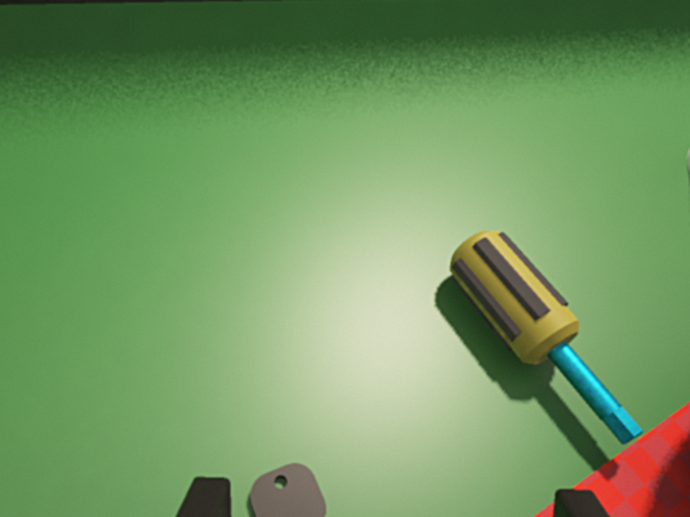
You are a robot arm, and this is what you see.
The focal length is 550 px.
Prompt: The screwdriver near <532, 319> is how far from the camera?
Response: ~19.9cm.

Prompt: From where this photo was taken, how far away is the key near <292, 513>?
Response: ~16.4cm.

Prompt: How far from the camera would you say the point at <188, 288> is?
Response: ~21.0cm.

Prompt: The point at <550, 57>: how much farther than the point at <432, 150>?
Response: ~7.8cm.

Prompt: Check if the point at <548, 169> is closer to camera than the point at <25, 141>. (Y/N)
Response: N.

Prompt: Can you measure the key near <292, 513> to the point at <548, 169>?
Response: ~21.4cm.

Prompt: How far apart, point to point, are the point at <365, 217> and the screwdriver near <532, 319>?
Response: ~8.6cm.

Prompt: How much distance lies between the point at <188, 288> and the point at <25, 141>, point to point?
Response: ~10.7cm.

